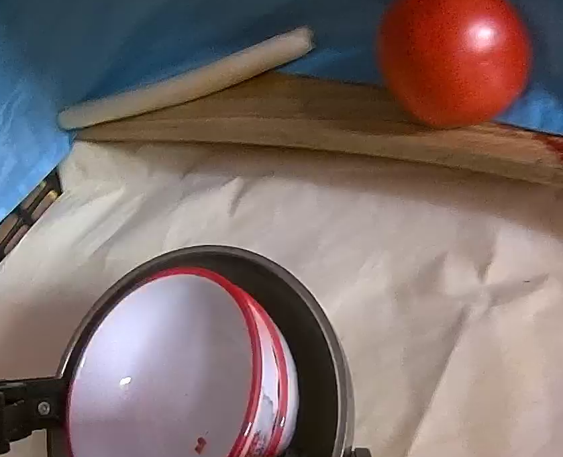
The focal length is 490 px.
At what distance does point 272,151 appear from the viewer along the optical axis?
36.2 centimetres

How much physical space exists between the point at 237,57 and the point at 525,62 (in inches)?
7.39

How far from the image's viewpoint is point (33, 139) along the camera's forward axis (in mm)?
423

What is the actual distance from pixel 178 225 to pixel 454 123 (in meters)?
0.224

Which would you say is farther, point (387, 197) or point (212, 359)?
point (387, 197)

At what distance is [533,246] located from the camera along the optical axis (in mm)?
236

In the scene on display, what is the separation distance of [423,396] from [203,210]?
0.218 metres

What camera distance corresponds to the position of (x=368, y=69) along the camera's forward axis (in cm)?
28.0

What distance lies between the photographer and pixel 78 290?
381 millimetres

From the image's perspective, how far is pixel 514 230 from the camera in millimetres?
244

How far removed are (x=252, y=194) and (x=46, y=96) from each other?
0.226 metres

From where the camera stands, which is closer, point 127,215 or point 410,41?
point 410,41

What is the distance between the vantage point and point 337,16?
11.62 inches

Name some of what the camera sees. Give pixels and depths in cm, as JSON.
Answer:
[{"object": "red-rimmed bowl", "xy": [164, 391], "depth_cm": 15.7}, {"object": "paper-covered desk", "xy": [553, 344], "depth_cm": 20.2}, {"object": "wooden board", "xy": [453, 143], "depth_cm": 22.2}, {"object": "tomato", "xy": [453, 50], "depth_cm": 18.9}]

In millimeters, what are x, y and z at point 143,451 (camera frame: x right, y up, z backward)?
(-47, -72, -148)

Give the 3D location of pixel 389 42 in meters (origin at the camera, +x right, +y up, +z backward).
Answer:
(0.046, 0.085, -0.209)

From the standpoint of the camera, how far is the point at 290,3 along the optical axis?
1.005 feet

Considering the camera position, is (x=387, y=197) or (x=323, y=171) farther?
(x=323, y=171)
